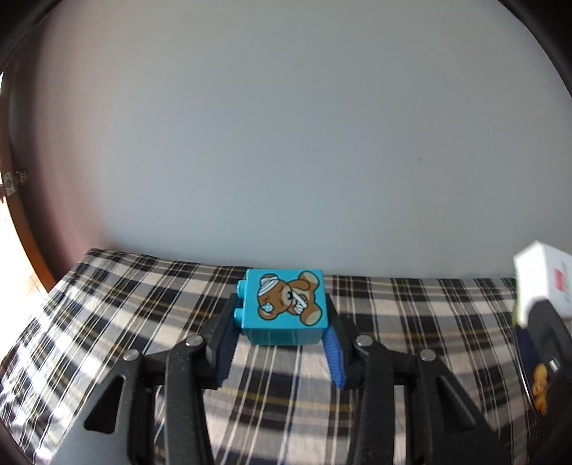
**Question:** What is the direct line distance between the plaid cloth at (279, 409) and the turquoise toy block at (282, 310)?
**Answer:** 8.5 centimeters.

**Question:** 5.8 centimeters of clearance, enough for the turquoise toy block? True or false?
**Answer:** True.

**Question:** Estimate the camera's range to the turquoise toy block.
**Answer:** 9.2 centimeters.

